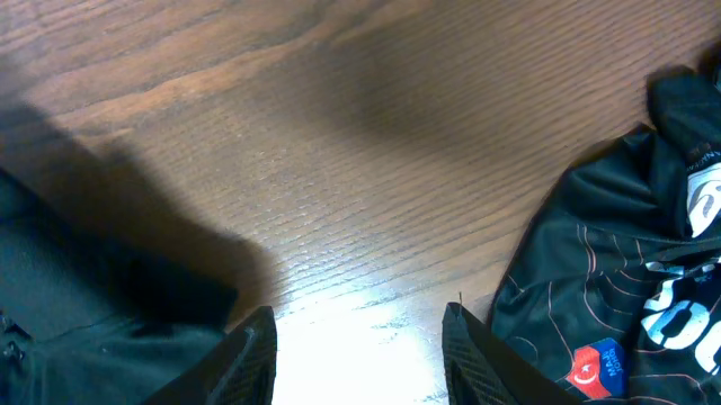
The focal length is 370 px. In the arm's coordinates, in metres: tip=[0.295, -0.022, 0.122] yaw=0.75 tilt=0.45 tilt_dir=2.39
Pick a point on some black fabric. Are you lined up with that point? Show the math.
Black fabric: pixel (606, 308)
Where the gripper would land: (364, 260)
Gap right in the image ≈ 0.147 m
Gap up in the image ≈ -0.027 m
Image right, in the arm's axes = (cos(yaw), sin(yaw)) = (cos(0.75), sin(0.75)) = (0.732, 0.682)
Image up, in the arm's axes = (-sin(yaw), cos(yaw)) = (-0.682, 0.732)
Move = gap right * image right + gap up * image up = 0.147 * (0.732, 0.682) + (-0.027) * (-0.682, 0.732) = (0.126, 0.080) m
New position = tip + move = (0.295, -0.022) + (0.126, 0.080) = (0.421, 0.058) m
Distance to move = sqrt(0.126^2 + 0.080^2) = 0.149 m
Lined up (within 0.02 m)? 0.149 >= 0.02, so no
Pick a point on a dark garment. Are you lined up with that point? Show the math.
Dark garment: pixel (114, 320)
Where the gripper would land: (364, 260)
Gap right in the image ≈ -0.135 m
Gap up in the image ≈ -0.029 m
Image right, in the arm's axes = (cos(yaw), sin(yaw)) = (cos(0.75), sin(0.75)) = (0.732, 0.682)
Image up, in the arm's axes = (-sin(yaw), cos(yaw)) = (-0.682, 0.732)
Move = gap right * image right + gap up * image up = -0.135 * (0.732, 0.682) + (-0.029) * (-0.682, 0.732) = (-0.079, -0.113) m
New position = tip + move = (0.295, -0.022) + (-0.079, -0.113) = (0.216, -0.135) m
Distance to move = sqrt((-0.079)^2 + (-0.113)^2) = 0.138 m
Lined up (within 0.02 m)? 0.138 >= 0.02, so no
